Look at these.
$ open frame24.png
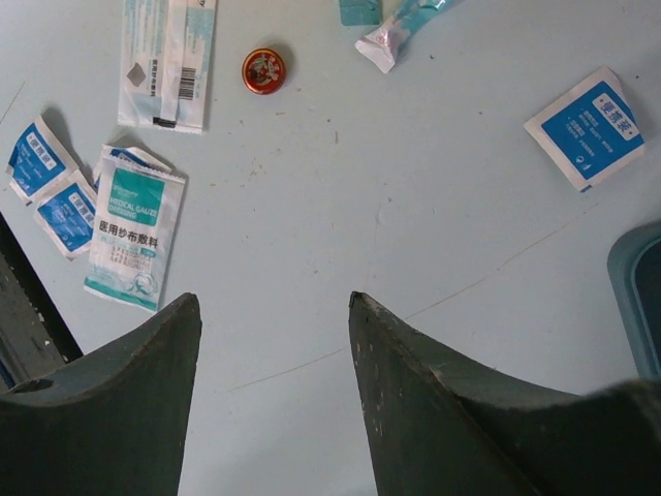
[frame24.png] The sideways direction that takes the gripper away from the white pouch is right.
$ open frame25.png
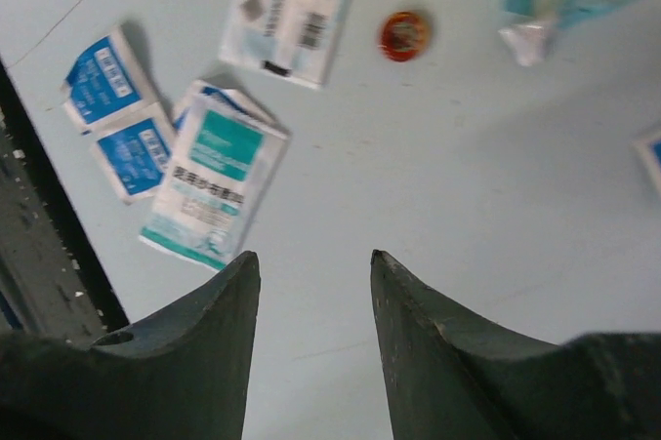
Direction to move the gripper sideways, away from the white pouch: right.
